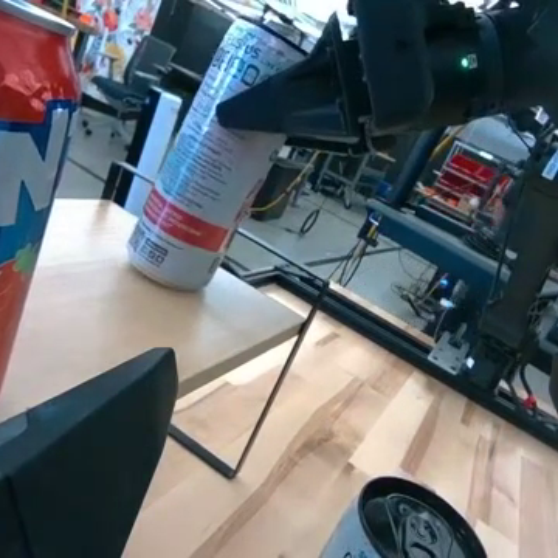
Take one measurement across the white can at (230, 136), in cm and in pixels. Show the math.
True size ≈ 15.2 cm
Opposite edges: (161, 281), (280, 35)
Apparent size = sqrt((280 - 161)^2 + (281 - 35)^2) = 273 px
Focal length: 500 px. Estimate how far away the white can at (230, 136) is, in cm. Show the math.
Distance = focal length * true size / apparent size = 500 * 15.2 / 273 = 27.8 cm
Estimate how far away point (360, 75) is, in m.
0.23
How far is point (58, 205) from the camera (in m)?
0.35
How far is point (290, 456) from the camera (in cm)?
45.8
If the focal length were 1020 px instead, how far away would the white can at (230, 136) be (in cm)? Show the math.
Distance = focal length * true size / apparent size = 1020 * 15.2 / 273 = 56.8 cm
